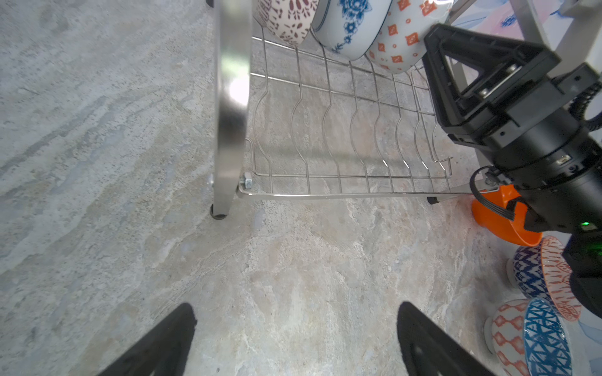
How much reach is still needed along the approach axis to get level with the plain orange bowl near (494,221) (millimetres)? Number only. 203
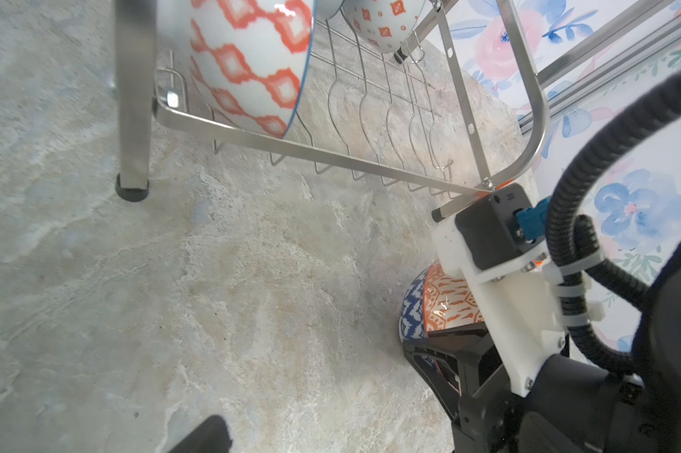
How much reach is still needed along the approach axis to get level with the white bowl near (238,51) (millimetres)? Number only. 85
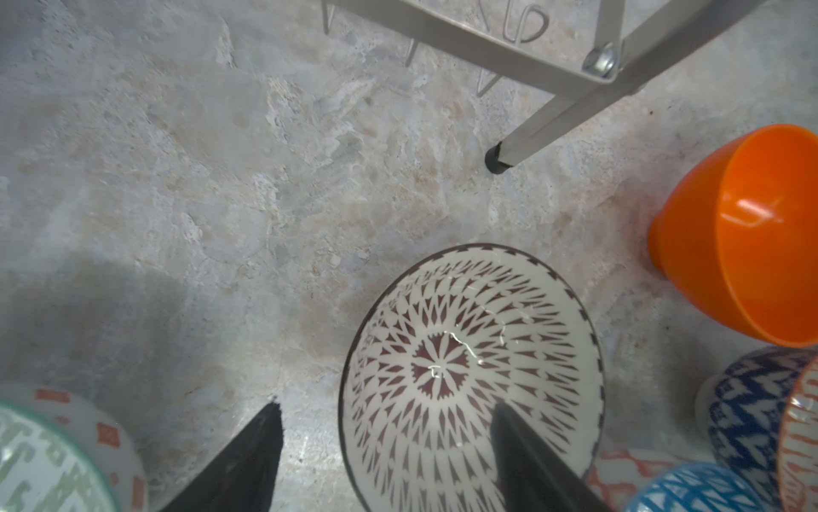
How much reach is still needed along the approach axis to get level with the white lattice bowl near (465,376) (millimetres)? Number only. 58
